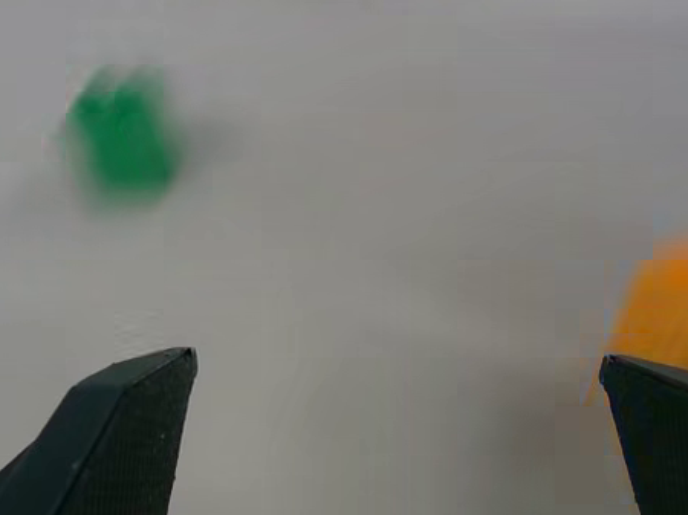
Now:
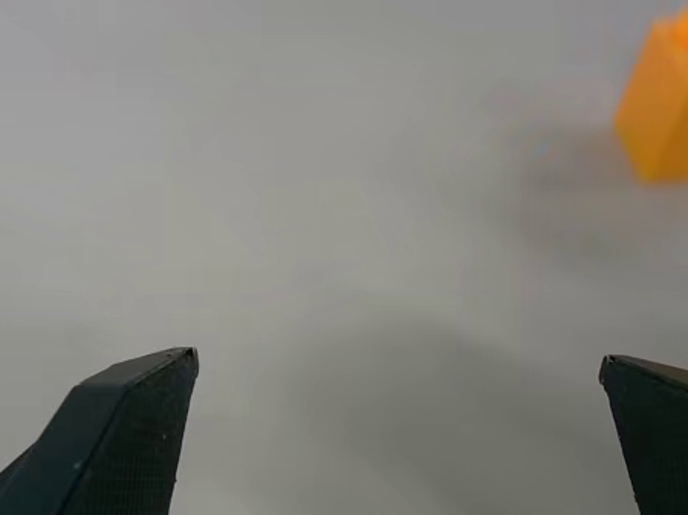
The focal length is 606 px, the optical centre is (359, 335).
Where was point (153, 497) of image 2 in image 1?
on the gripper
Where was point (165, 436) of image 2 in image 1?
on the gripper
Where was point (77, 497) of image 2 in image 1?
on the gripper
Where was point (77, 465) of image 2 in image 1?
on the gripper
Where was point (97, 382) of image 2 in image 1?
on the gripper
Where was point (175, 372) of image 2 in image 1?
on the gripper
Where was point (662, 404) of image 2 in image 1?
on the gripper
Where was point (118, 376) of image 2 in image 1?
on the gripper
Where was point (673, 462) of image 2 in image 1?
on the gripper
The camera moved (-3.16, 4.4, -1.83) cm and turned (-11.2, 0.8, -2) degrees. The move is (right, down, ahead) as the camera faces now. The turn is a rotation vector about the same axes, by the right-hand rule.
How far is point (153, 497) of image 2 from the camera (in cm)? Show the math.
In image 1: it moves with the camera, so can't triangulate
Estimated depth: about 8.2 cm
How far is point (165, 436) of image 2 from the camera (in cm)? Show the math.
In image 1: it moves with the camera, so can't triangulate
Estimated depth: about 8.7 cm
